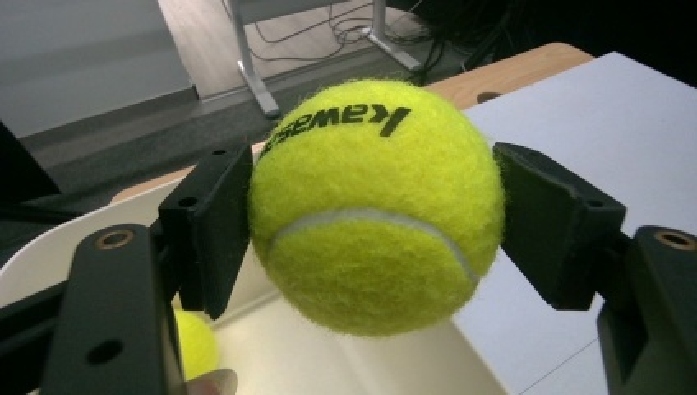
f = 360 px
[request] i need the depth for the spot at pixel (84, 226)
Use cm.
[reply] about 20.2 centimeters
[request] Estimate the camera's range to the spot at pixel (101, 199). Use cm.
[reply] about 128.8 centimeters
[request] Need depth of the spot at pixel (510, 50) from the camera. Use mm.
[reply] about 1496 millimeters
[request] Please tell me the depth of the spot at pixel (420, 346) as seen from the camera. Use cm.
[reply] about 19.9 centimeters
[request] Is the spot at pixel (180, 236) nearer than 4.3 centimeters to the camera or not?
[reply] no
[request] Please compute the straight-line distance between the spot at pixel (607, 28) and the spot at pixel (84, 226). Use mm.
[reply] about 1584 millimeters
